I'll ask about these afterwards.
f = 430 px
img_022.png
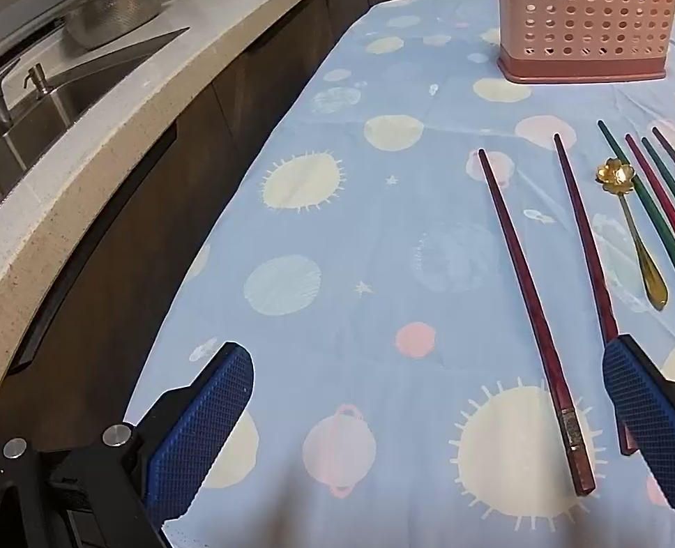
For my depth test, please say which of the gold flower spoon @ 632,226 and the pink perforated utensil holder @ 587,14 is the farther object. pink perforated utensil holder
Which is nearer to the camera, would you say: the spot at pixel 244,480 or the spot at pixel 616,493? spot at pixel 616,493
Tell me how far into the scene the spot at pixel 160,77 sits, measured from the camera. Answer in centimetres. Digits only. 40.5
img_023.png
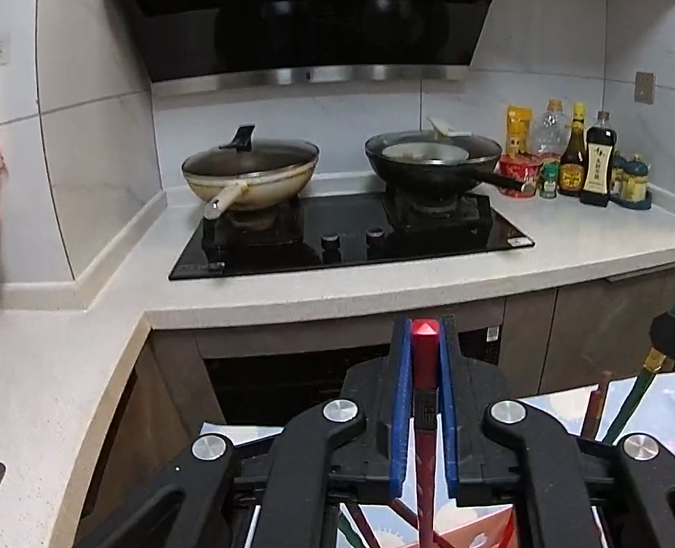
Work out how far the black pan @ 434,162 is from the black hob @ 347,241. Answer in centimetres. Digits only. 24.9
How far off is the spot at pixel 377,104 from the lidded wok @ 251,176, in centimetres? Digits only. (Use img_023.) 51.3
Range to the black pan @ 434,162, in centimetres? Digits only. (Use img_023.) 84.6
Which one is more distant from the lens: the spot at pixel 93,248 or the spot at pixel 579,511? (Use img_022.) spot at pixel 93,248
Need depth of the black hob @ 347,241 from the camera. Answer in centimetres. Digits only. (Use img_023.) 91.9
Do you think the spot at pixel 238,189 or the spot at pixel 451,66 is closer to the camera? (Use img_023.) spot at pixel 238,189
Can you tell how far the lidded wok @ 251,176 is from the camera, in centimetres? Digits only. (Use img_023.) 83.1
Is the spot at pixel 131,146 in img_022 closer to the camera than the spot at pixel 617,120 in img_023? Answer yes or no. Yes.
